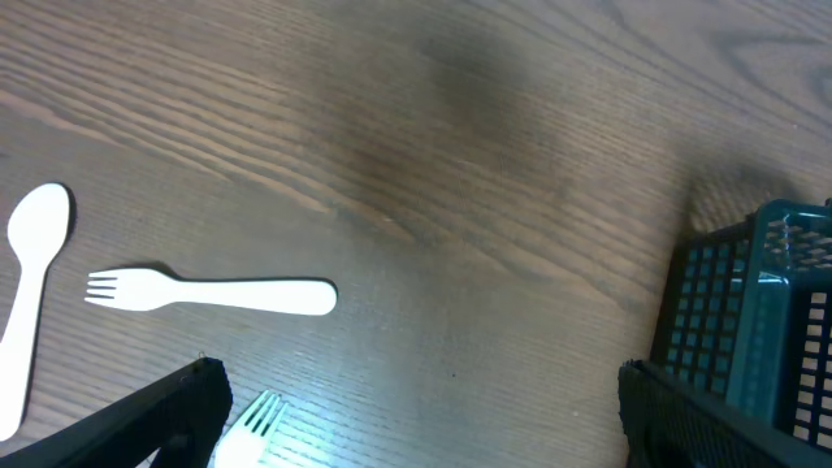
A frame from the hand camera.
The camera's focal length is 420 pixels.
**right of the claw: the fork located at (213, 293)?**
No

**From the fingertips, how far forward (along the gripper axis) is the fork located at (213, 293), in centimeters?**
16.4 centimeters

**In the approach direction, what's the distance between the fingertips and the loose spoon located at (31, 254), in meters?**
0.166 meters

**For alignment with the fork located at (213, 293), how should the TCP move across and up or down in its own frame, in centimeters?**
Left 13.6 centimeters, down 8.7 centimeters

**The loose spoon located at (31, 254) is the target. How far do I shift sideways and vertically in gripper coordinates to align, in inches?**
Left 9.9 inches, down 2.3 inches

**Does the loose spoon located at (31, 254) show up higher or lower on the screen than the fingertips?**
Higher

